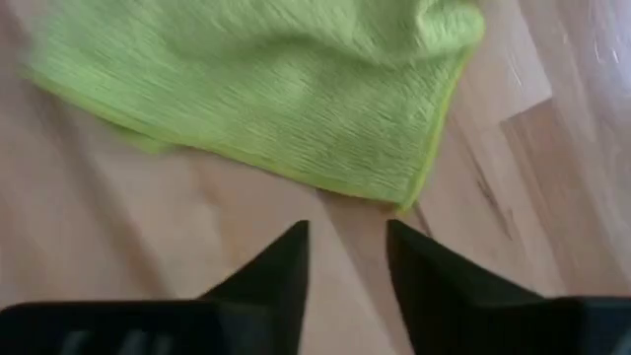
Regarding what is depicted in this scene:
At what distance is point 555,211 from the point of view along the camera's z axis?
0.558 feet

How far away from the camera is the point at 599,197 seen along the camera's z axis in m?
0.171

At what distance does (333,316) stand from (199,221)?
0.276 feet

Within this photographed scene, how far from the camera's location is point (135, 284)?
0.517 ft

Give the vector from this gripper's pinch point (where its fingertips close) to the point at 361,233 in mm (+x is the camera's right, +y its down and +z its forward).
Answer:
(10, 9, 54)

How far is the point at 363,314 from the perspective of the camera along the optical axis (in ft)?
0.550

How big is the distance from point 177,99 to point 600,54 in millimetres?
214

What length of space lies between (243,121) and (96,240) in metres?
0.092

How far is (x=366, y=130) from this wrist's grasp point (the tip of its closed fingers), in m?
0.066

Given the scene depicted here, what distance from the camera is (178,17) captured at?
14.7 cm

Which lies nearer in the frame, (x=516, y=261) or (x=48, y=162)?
(x=48, y=162)

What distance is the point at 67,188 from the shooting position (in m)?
0.151

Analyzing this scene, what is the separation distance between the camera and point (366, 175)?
0.161m

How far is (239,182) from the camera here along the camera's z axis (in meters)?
0.157

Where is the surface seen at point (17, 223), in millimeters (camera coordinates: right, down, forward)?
(-144, 21, 150)

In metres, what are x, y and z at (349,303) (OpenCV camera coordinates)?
(0.015, 0.065, 0.167)

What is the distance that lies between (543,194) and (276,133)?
0.144 meters

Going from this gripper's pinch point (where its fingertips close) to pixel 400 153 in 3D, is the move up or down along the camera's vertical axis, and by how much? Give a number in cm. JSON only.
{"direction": "up", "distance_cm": 3.1}

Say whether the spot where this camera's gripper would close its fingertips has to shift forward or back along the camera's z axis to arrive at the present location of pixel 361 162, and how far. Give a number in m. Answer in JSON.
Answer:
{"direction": "forward", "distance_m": 0.051}

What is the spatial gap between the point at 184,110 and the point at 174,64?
2.2 cm

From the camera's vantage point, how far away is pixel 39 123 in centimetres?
14.7

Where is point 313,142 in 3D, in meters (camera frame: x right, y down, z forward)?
(-0.004, -0.018, 0.157)

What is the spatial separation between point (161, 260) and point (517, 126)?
0.632 feet
